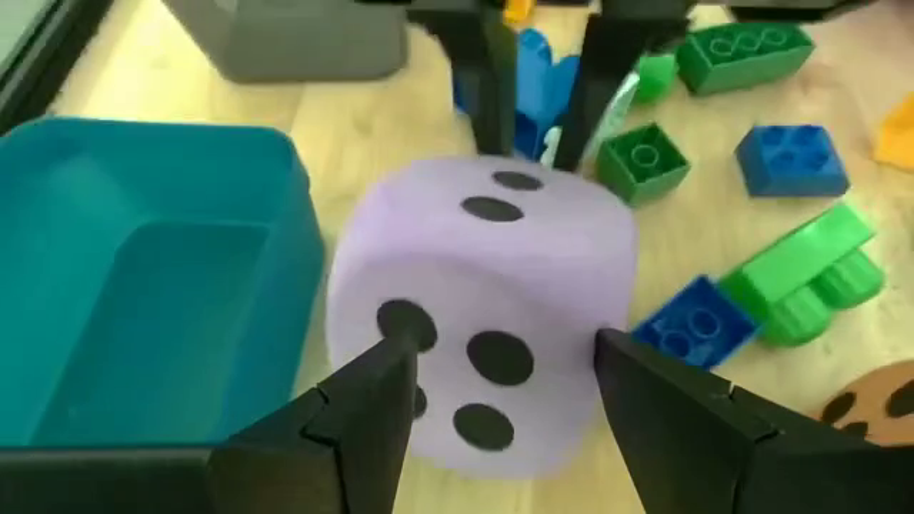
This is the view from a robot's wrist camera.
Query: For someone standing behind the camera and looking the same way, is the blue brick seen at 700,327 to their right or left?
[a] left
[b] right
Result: b
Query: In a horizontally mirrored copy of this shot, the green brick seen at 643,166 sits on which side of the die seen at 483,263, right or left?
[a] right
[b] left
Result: b
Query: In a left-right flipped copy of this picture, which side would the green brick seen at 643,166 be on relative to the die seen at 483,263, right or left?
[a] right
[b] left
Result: b
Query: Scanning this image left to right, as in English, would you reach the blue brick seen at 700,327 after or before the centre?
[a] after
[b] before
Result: a
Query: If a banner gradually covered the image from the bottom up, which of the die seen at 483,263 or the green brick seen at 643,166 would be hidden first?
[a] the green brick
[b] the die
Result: b
